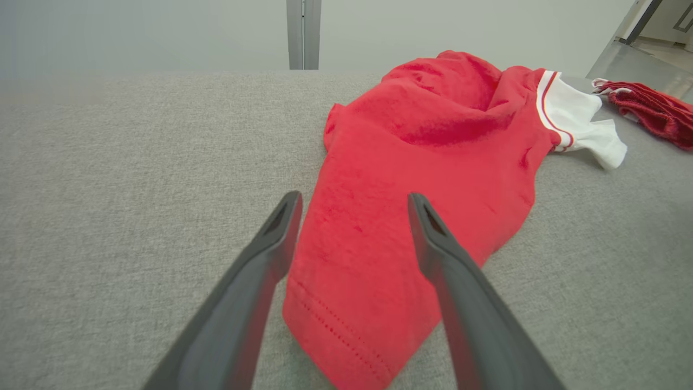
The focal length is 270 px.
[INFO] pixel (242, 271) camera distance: 66mm
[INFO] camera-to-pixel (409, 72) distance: 301mm
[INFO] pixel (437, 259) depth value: 77mm
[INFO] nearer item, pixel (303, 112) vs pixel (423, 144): Pixel (423, 144)
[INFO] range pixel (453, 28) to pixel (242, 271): 798mm
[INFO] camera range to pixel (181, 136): 214mm
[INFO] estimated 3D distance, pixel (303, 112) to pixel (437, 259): 212mm
